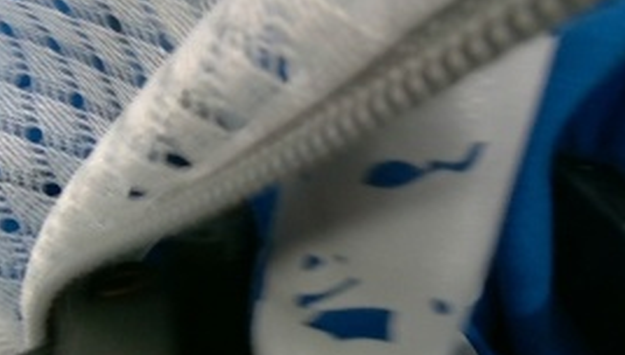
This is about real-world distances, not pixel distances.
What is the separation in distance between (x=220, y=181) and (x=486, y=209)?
0.109ft

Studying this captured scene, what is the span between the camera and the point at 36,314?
73 mm

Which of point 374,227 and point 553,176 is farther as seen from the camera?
point 553,176

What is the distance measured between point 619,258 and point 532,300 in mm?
15

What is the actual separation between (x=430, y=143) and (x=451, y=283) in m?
0.018

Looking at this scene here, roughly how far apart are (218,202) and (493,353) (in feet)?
0.161

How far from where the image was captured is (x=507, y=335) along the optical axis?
7.8 centimetres

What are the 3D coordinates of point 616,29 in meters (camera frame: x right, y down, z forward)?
(0.051, -0.025, 0.081)

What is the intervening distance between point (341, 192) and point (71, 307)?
0.036 metres

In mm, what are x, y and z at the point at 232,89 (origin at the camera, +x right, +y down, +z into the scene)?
(-8, -9, 55)

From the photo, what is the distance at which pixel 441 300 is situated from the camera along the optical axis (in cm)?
6.1

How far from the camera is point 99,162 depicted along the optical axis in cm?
6.4

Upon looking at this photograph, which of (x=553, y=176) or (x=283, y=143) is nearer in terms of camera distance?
(x=283, y=143)

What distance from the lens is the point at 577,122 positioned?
85 millimetres

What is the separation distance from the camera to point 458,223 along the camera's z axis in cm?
6.2

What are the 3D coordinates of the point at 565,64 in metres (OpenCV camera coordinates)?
(0.042, -0.019, 0.081)

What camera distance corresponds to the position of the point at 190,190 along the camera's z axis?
6.2cm

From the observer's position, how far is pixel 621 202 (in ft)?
0.241

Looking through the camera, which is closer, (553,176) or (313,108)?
(313,108)

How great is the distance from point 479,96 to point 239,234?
1.49 inches

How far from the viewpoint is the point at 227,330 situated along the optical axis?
0.073 m
